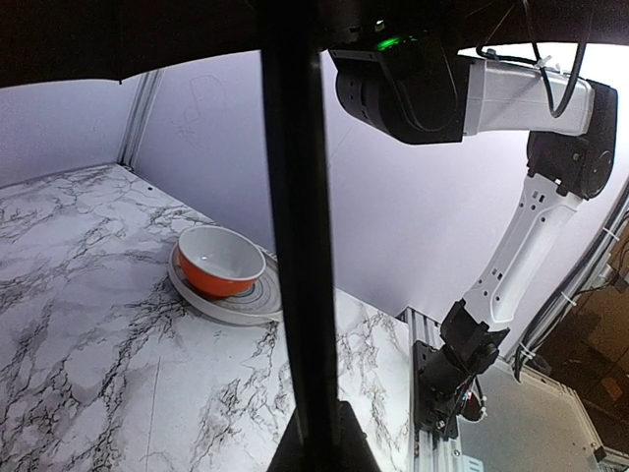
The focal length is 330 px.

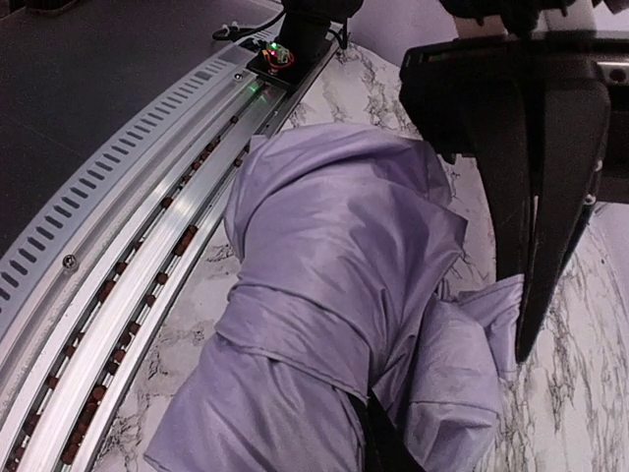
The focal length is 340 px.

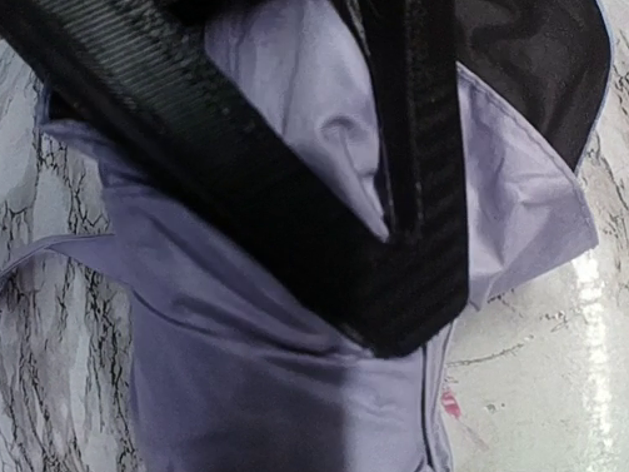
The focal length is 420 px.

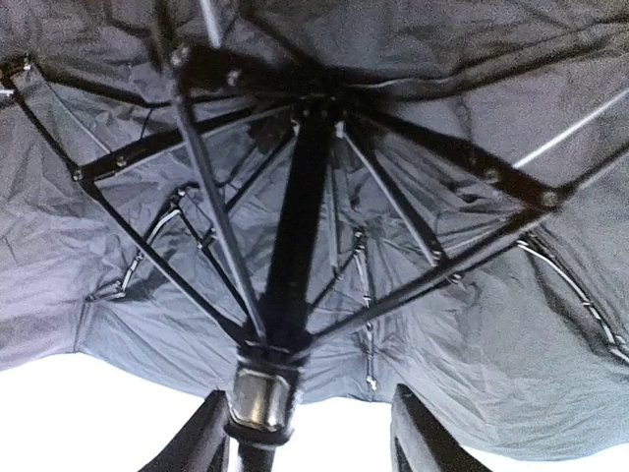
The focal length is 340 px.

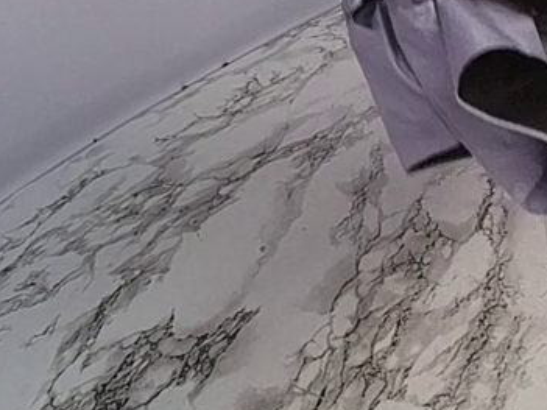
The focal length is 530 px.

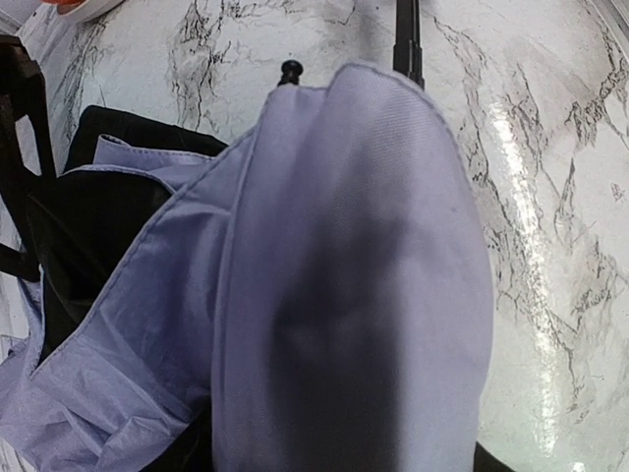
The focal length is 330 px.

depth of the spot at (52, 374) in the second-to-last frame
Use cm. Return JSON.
{"value_cm": 31.0}
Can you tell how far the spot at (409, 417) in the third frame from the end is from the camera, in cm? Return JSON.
{"value_cm": 7.5}
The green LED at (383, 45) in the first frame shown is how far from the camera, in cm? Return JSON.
{"value_cm": 15.1}
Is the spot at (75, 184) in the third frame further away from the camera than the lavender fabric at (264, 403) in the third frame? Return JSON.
{"value": true}
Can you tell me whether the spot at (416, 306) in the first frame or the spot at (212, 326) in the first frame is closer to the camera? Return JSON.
{"value": "spot at (212, 326) in the first frame"}
